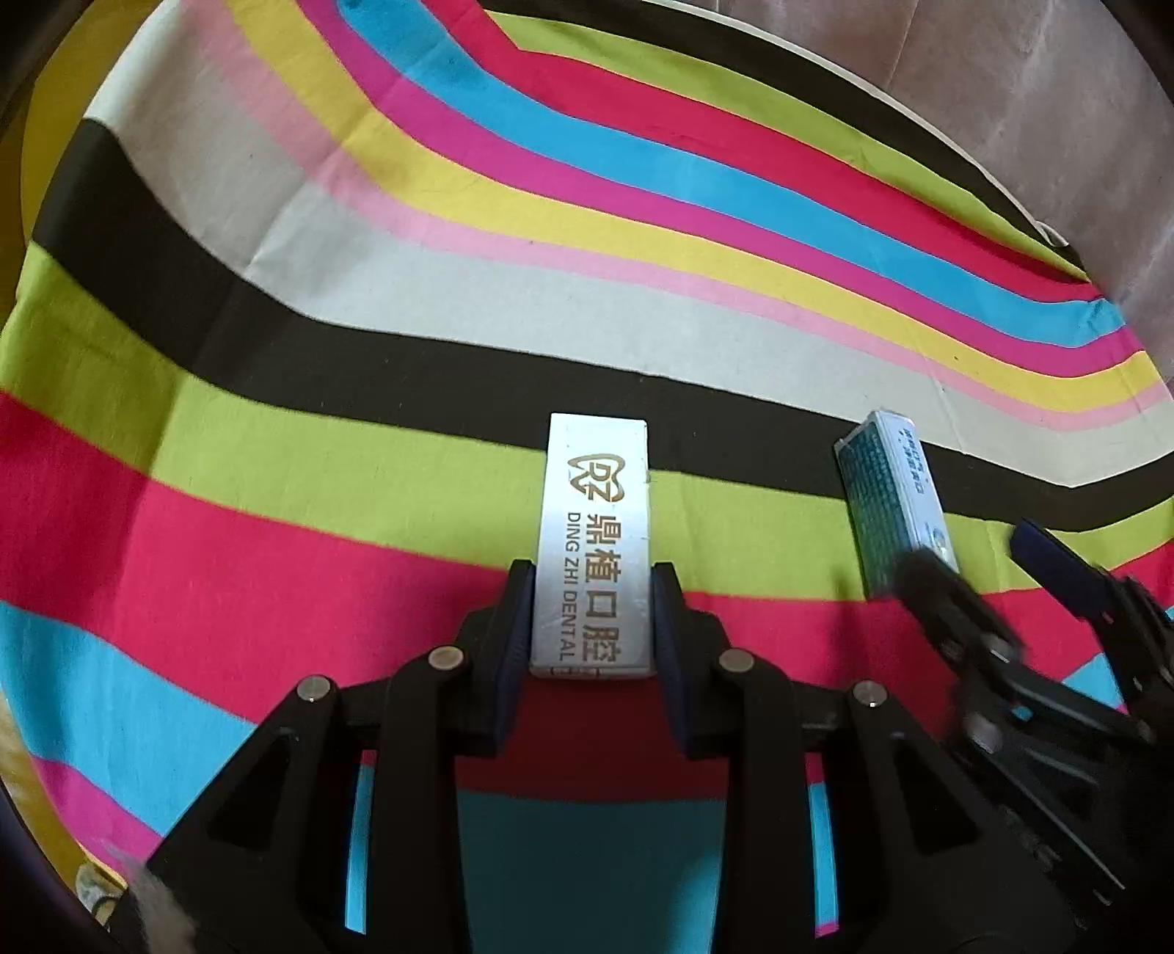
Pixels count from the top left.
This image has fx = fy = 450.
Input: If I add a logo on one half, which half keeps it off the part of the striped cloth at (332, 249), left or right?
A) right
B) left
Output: A) right
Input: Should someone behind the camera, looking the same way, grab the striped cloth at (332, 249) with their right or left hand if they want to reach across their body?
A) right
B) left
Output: A) right
